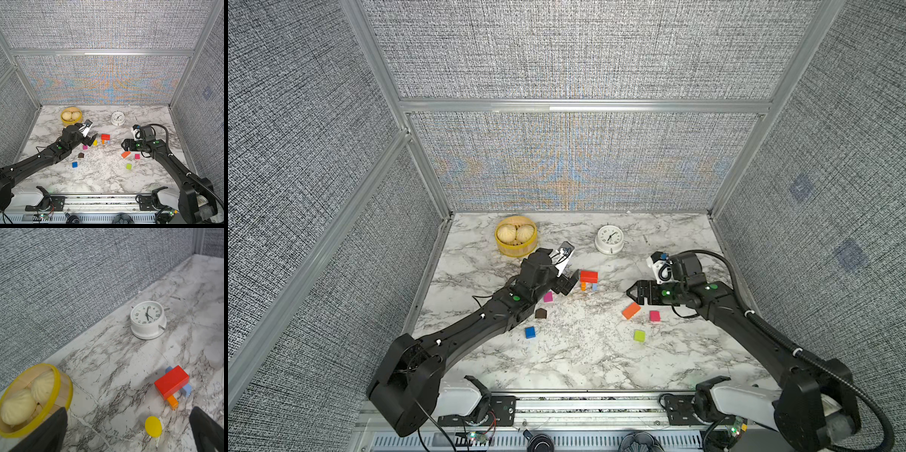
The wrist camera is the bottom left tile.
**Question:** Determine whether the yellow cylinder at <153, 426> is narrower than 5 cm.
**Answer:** yes

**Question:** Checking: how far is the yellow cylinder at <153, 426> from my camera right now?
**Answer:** I'd estimate 22.6 cm.

